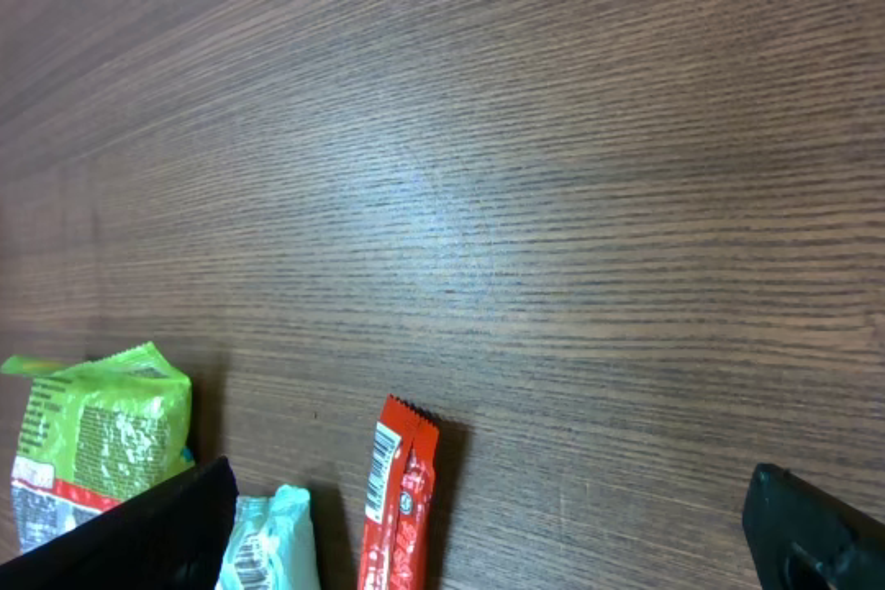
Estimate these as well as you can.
<question>Straight-line distance from the fingertips of the gripper to the green snack packet near (107, 412): greater than 0.3 m? Answer in JSON.</question>
<answer>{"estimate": false}</answer>
<question>In terms of the image's left and right, which way does the green snack packet near (107, 412) go to reach the orange-red snack packet near (402, 476)? Answer in JSON.</question>
<answer>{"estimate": "right"}</answer>
